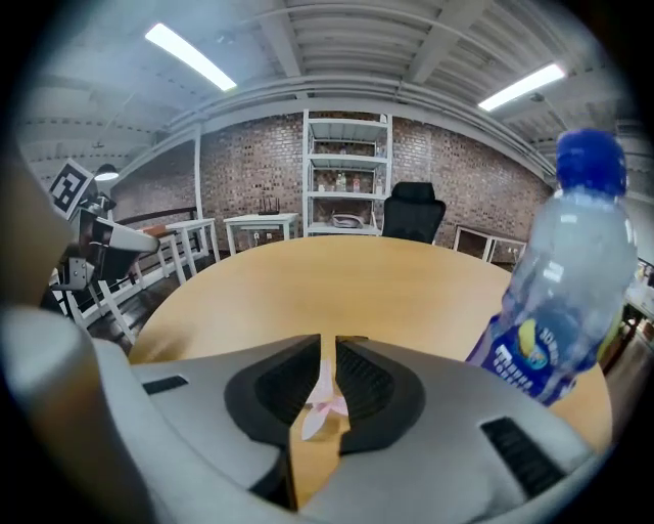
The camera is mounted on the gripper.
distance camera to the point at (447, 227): 223.8 cm
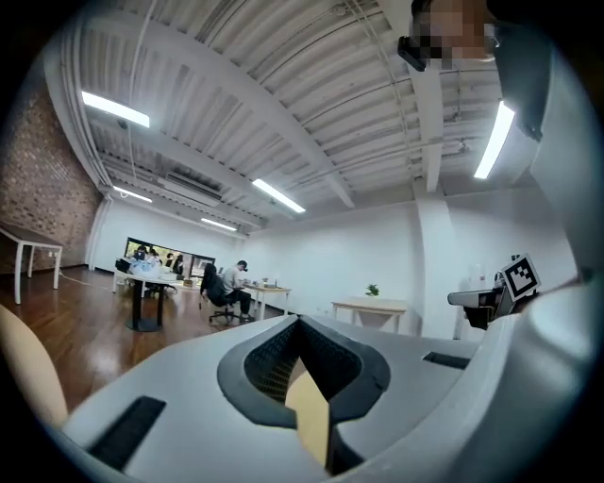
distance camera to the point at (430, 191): 192.6 cm
